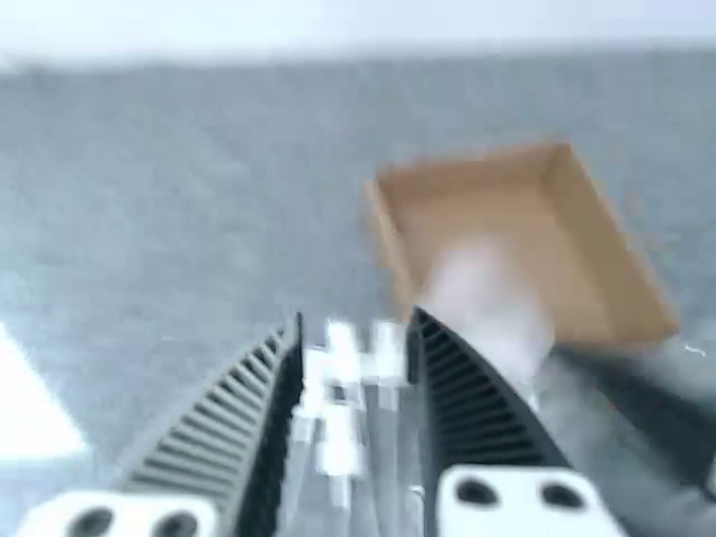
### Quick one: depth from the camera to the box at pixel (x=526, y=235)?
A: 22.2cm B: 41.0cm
B

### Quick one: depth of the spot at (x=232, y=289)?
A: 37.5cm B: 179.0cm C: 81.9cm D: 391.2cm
A

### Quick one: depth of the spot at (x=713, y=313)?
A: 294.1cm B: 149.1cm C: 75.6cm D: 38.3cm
D

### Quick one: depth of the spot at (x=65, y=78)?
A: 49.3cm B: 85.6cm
A

